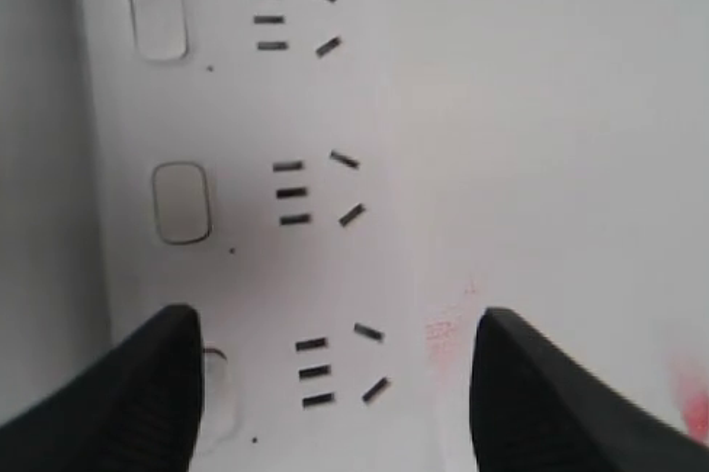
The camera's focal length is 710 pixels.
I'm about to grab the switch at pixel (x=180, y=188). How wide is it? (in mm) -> 11 mm
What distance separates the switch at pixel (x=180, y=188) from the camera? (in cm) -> 15.3 cm
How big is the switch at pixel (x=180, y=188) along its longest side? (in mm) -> 17 mm
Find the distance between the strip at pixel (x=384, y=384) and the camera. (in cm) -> 16.7 cm
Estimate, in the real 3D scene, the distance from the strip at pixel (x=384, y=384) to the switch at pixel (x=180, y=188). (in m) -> 0.065 m
